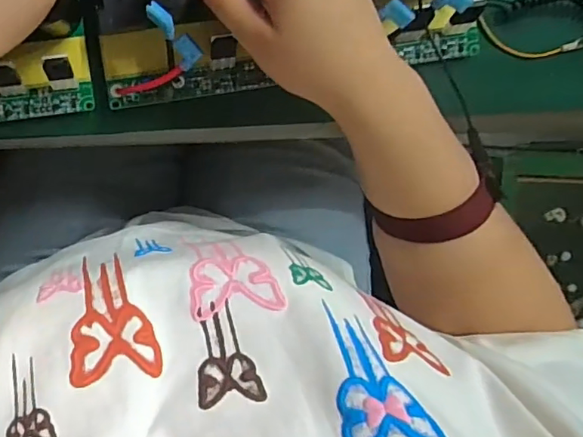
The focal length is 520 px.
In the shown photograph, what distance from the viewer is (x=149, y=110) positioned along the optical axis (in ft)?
1.032

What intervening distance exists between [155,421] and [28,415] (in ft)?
0.163

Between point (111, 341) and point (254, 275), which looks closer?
point (111, 341)

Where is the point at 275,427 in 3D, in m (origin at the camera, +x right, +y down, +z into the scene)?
(-0.009, 0.081, 0.225)

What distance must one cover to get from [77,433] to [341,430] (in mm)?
103

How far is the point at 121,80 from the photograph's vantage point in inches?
11.89

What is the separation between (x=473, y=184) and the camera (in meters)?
0.325

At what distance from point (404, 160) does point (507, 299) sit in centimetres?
11.4

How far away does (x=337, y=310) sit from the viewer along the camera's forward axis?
25.9cm

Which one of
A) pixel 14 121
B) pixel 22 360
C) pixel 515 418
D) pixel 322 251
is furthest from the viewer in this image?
pixel 322 251

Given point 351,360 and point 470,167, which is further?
point 470,167

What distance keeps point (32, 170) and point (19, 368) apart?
0.276 meters

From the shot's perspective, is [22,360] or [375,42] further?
[375,42]

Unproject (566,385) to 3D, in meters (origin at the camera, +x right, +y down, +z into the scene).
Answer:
(0.131, 0.079, 0.308)

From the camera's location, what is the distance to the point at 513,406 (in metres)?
0.274

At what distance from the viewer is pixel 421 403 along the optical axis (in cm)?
23.8

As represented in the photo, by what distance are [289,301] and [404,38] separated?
0.190 metres

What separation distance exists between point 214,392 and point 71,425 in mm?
60

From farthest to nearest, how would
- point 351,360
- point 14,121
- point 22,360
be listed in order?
point 14,121 > point 351,360 > point 22,360

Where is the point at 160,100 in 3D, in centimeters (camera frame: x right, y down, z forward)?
(-8.3, -7.5, 31.2)

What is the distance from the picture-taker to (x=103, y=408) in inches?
8.12

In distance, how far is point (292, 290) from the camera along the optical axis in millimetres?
261

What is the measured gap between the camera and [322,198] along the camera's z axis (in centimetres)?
50.6
